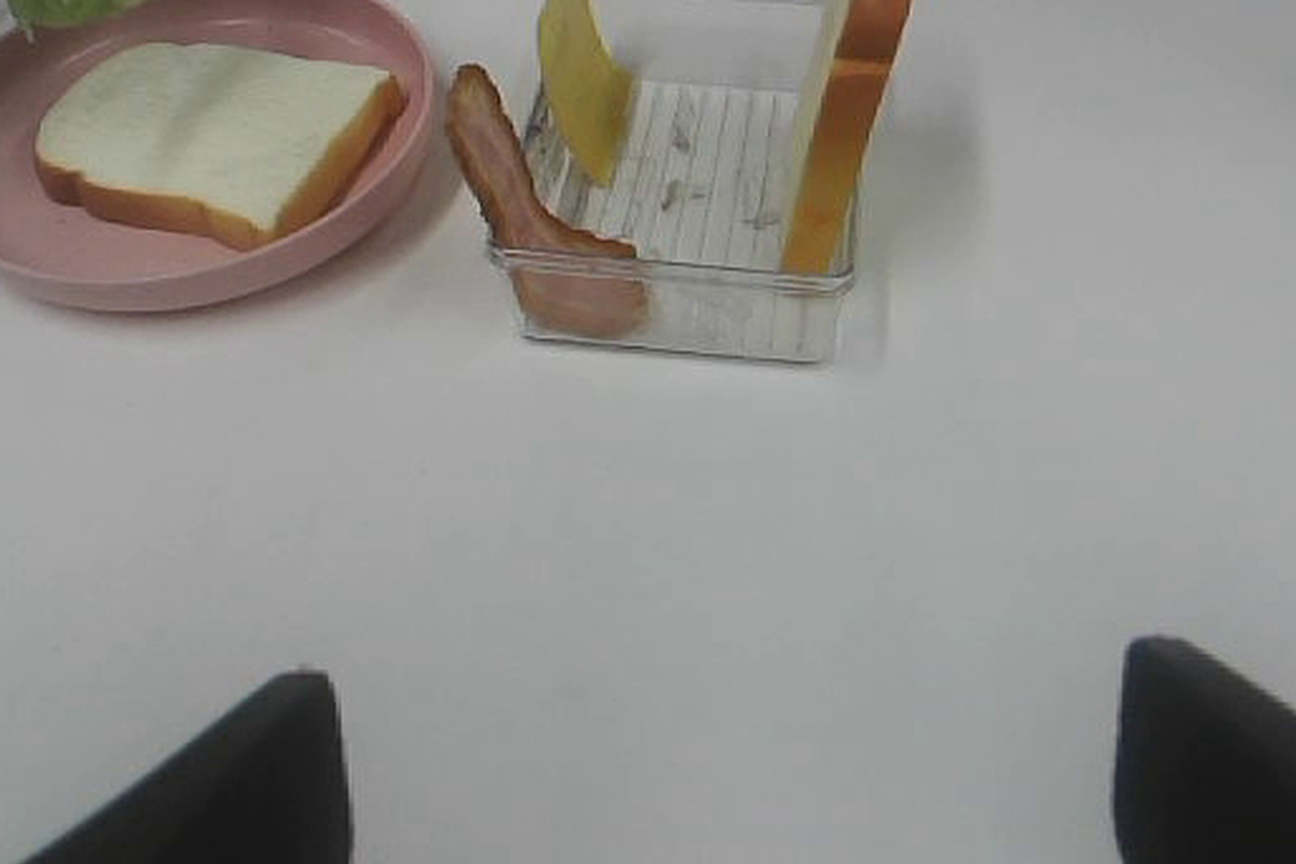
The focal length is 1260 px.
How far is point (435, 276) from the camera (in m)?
0.506
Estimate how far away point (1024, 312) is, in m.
0.496
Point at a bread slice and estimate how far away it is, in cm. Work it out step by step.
Pixel: (221, 142)
Endpoints: (44, 117), (359, 165)
Apparent size = √((359 − 44)² + (165 − 117)²) = 319 px
True size ≈ 12.7 cm
Depth = focal length × true size ÷ apparent size = 1260 × 12.7 ÷ 319 = 50.2 cm
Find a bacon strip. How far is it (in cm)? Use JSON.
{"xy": [592, 306], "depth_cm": 46.3}
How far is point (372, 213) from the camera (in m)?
0.500
